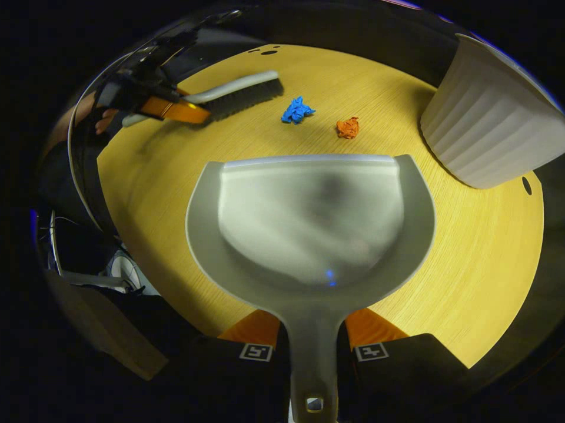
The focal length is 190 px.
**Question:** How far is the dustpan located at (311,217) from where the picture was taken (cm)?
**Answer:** 16.9

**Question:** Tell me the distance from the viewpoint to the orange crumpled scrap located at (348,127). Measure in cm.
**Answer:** 22.9

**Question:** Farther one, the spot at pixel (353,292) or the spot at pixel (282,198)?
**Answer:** spot at pixel (282,198)

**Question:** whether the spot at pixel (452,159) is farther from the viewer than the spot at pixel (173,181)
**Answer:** no

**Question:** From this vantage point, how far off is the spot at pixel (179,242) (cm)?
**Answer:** 24.2

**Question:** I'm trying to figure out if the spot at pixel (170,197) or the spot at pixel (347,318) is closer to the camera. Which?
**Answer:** spot at pixel (347,318)

